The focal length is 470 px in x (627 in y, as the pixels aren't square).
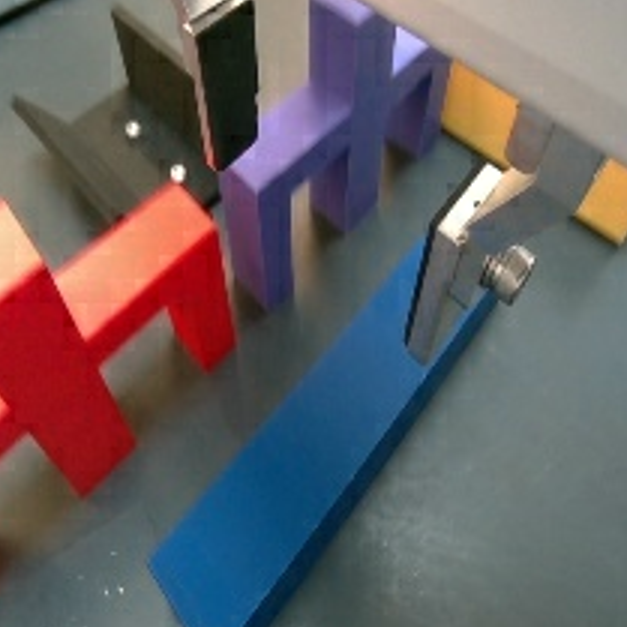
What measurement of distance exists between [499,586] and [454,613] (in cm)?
2.2

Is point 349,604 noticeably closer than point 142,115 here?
Yes

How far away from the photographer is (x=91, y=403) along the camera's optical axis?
0.607 feet

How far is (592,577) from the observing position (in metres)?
0.20

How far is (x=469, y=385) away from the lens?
23.9 centimetres

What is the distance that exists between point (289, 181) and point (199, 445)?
0.10 m

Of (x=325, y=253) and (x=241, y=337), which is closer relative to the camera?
(x=241, y=337)

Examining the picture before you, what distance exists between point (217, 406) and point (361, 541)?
0.08m

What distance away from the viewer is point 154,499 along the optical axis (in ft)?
0.69

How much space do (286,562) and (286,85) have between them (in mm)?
275

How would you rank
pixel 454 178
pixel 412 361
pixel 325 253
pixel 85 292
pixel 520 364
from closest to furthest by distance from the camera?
1. pixel 85 292
2. pixel 412 361
3. pixel 520 364
4. pixel 325 253
5. pixel 454 178

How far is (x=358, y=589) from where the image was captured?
194mm

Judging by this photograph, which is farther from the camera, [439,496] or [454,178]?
[454,178]

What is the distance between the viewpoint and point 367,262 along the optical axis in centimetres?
27.6

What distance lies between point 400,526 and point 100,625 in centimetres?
13.0

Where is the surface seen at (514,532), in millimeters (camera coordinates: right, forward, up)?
(88, 206, -72)

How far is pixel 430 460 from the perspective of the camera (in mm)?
220

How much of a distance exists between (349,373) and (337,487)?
0.126 ft

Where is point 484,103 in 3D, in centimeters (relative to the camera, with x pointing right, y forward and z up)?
(10.7, 29.7, 9.8)

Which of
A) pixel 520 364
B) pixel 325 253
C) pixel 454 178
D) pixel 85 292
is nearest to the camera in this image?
pixel 85 292

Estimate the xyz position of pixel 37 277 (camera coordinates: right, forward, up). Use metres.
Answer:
(-0.087, 0.143, 0.009)

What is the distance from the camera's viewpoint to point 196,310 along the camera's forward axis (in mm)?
211

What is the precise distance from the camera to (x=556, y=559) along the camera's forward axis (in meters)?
0.20
